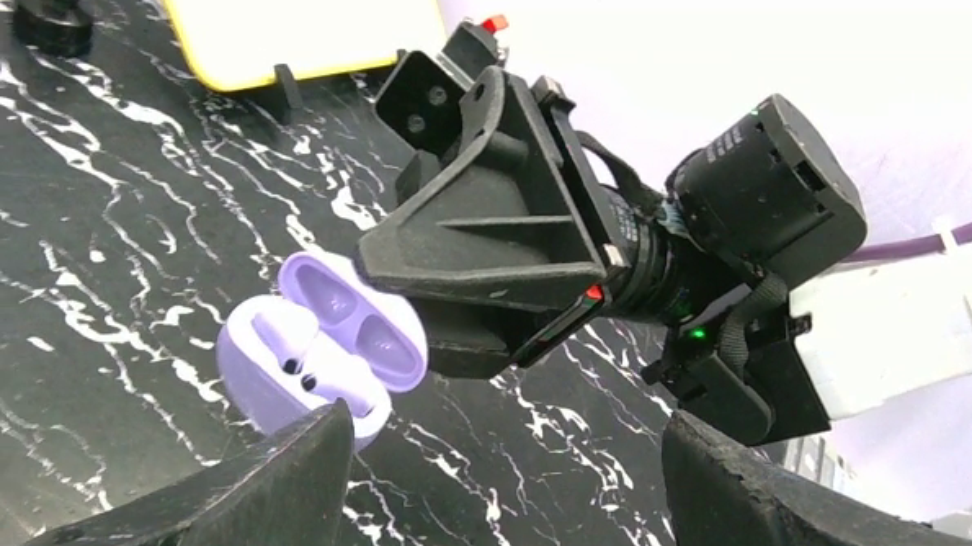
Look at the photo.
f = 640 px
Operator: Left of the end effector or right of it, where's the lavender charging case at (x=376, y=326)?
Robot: left
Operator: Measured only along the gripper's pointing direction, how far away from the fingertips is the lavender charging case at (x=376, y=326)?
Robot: approximately 3cm
